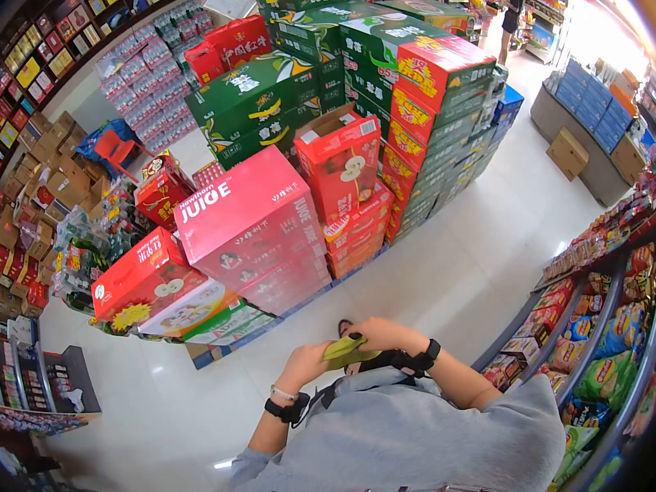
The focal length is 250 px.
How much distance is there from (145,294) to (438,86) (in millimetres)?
947

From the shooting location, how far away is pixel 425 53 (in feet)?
1.442

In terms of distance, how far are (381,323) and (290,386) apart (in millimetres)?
204

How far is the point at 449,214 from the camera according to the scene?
1527 mm

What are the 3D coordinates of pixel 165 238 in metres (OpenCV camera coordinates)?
(-0.425, -0.016, 0.565)

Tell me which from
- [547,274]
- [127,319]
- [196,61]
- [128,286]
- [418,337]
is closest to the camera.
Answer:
[418,337]

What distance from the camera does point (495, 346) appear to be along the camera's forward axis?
3.963ft

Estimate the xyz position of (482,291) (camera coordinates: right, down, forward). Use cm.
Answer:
(101.5, 31.0, 142.0)

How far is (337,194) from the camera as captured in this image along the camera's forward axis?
2.532ft

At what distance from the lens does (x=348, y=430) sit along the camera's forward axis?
264mm

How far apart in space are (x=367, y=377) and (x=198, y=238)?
532 millimetres

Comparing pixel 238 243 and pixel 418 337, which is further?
pixel 238 243

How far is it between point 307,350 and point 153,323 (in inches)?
25.43

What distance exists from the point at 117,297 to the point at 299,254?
0.614m

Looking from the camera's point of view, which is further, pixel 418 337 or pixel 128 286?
pixel 128 286

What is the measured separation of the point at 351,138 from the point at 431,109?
0.733ft

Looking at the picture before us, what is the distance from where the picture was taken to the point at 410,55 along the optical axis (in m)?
0.455

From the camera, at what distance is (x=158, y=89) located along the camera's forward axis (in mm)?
1869

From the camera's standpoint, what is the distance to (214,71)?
0.839 meters

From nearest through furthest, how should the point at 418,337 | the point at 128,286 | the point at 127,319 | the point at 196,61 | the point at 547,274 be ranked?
the point at 418,337 < the point at 128,286 < the point at 127,319 < the point at 196,61 < the point at 547,274

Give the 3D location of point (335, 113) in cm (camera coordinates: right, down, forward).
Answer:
(2.5, -36.9, 64.0)

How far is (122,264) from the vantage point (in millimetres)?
545
